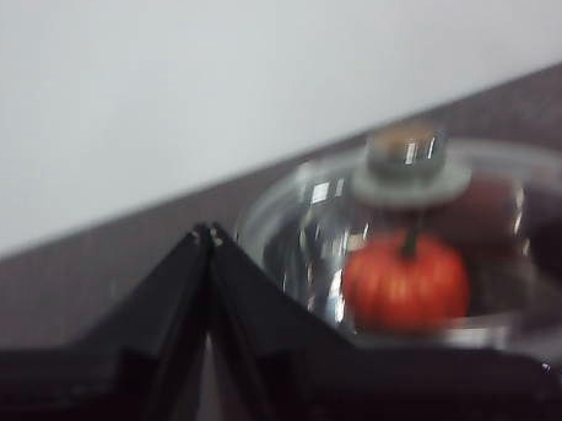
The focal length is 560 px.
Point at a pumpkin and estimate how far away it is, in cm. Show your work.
Pixel: (406, 285)
Opposite edges: (344, 295), (465, 271)
Size in the image = √((465 - 344)² + (295 - 271)²) = 123 px
True size ≈ 7.9 cm
Depth = focal length × true size / size in the image = 560 × 7.9 / 123 = 36.0 cm
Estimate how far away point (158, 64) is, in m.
0.799
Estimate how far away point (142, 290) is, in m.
0.097
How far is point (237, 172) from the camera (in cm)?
87.5
